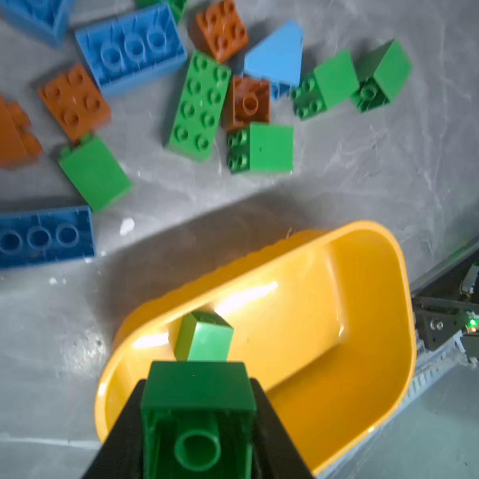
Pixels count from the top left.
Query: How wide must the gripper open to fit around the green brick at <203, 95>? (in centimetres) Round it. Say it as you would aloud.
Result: three centimetres
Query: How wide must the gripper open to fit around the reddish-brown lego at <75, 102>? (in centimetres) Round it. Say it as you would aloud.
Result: three centimetres
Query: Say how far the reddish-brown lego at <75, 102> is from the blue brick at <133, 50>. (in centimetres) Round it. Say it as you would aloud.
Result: five centimetres
